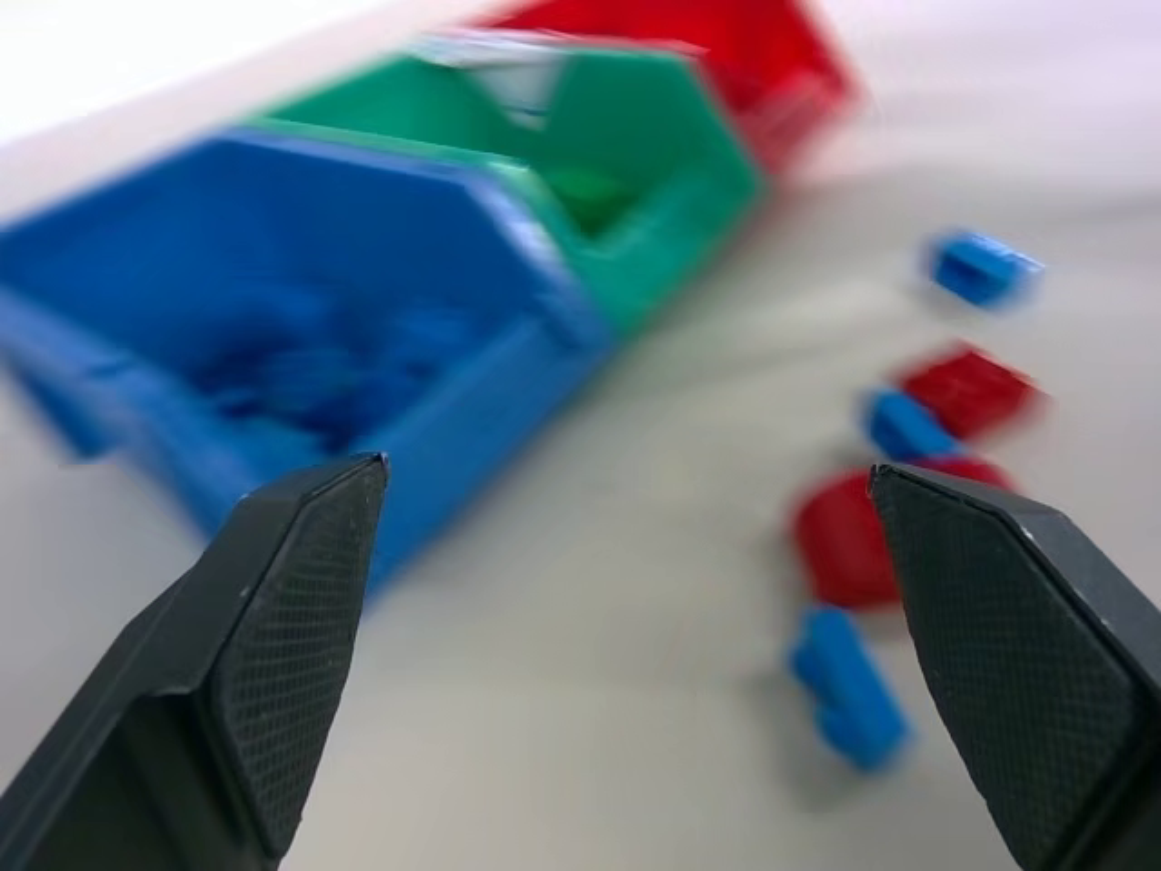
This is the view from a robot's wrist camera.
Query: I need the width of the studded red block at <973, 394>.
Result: Close to 1.2 inches.
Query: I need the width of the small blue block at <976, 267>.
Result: Close to 1.4 inches.
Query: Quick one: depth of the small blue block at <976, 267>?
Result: 10.5 inches, roughly.
